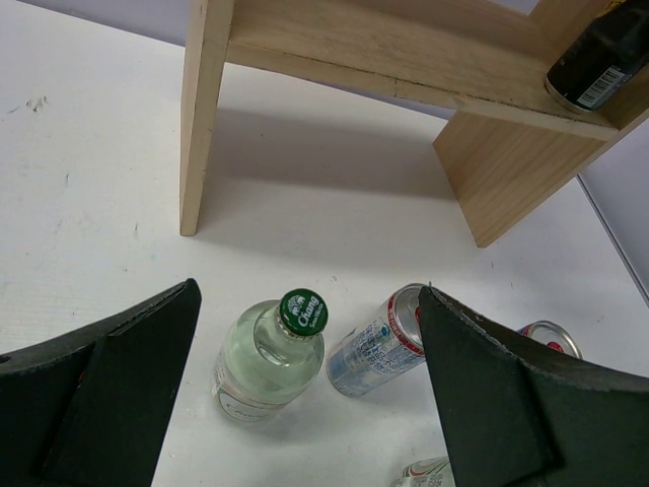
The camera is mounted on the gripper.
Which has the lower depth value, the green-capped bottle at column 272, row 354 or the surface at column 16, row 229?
the green-capped bottle at column 272, row 354

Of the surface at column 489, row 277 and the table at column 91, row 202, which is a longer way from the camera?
the surface at column 489, row 277

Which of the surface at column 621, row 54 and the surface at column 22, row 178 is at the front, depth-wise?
the surface at column 621, row 54

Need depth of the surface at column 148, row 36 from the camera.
0.542 meters

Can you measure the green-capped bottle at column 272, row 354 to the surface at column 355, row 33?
0.237 meters

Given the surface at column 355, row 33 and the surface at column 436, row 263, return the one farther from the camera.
the surface at column 436, row 263

